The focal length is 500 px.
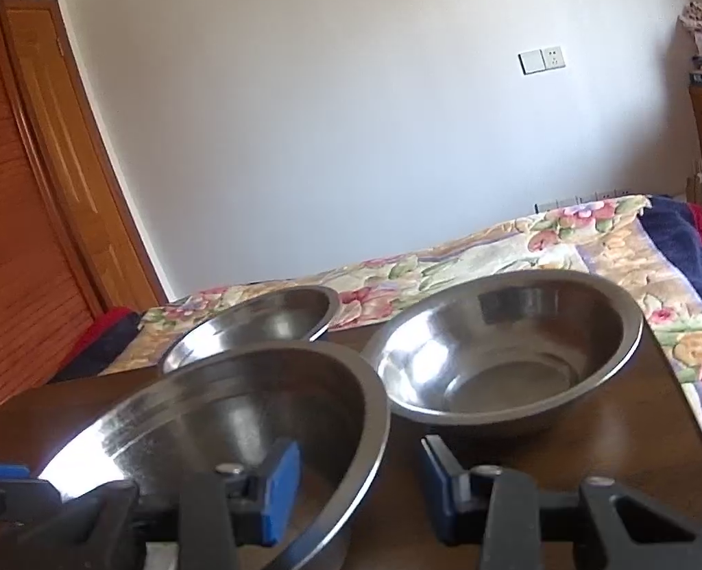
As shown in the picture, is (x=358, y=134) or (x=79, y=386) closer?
(x=79, y=386)

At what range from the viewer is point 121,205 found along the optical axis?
2.324 m

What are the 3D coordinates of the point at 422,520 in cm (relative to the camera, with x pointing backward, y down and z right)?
(-18.6, 9.4, 2.9)

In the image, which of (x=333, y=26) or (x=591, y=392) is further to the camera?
(x=333, y=26)

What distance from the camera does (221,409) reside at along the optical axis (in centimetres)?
21.9

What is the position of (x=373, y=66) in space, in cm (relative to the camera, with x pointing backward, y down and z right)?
(-193.2, -89.0, 8.6)

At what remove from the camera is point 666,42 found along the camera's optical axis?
5.214 feet

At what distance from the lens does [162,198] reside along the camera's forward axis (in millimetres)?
2369

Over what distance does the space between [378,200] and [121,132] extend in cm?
133.2

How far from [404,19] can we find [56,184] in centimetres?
141.4

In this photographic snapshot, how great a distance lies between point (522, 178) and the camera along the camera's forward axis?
196.4 cm

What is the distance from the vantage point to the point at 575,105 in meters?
1.798

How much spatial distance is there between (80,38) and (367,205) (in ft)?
5.729

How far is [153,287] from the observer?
2.438 metres

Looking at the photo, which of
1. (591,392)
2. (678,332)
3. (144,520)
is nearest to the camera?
(144,520)

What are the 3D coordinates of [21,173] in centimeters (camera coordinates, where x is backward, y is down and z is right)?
(-119.8, -33.6, -93.1)

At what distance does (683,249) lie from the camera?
89.8cm

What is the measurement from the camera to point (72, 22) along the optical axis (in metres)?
2.099

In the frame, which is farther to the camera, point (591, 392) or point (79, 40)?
point (79, 40)

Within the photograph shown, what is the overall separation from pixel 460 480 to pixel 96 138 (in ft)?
8.516

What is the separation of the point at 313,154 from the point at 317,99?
0.785 ft

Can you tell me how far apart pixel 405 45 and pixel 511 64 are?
0.425 meters

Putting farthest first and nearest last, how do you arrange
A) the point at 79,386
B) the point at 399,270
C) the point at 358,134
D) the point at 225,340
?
1. the point at 358,134
2. the point at 399,270
3. the point at 79,386
4. the point at 225,340
